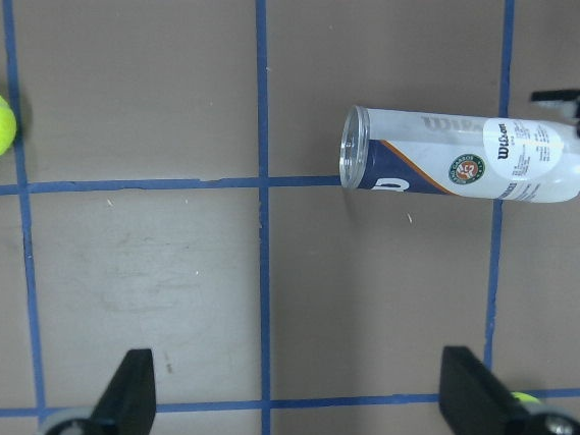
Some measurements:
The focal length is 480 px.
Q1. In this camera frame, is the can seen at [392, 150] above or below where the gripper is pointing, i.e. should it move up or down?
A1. Up.

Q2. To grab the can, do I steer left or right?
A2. Right.

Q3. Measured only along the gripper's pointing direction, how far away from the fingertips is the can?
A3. About 27 centimeters.

